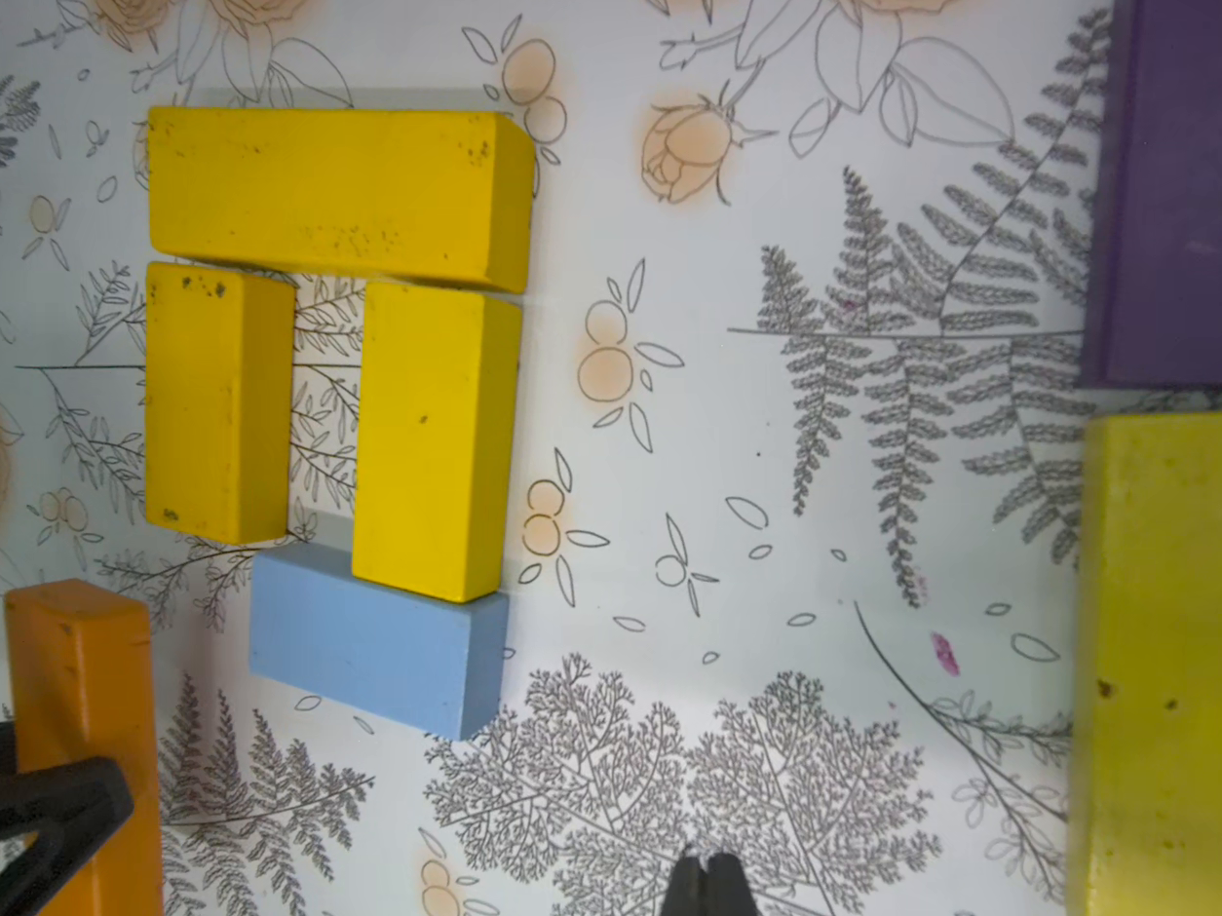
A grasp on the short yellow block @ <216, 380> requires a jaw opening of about 3.3 centimetres.
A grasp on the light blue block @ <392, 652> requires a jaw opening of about 2.8 centimetres.
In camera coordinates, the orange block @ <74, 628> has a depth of 13.8 centimetres.
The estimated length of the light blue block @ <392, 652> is 6.2 centimetres.
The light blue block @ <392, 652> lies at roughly 14.6 centimetres from the camera.
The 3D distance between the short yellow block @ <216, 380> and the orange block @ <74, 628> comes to 5.7 centimetres.
